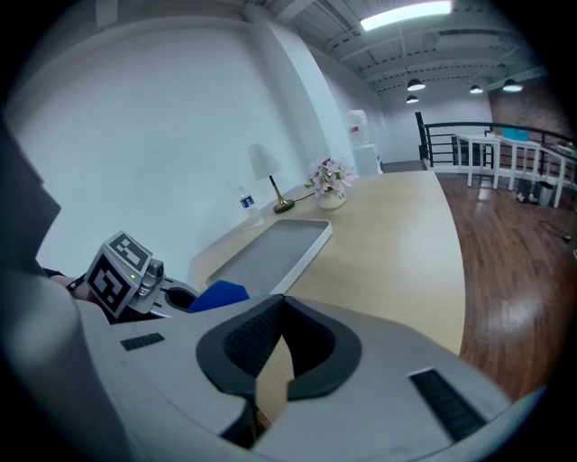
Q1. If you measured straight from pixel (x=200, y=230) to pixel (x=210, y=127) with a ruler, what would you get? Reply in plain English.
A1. That's roughly 673 mm.

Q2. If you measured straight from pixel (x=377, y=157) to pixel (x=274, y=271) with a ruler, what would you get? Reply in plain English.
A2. That's roughly 1945 mm.

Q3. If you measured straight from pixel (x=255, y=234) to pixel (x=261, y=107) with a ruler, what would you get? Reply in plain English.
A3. That's roughly 1066 mm.

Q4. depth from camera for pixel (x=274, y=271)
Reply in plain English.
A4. Looks like 350 mm.

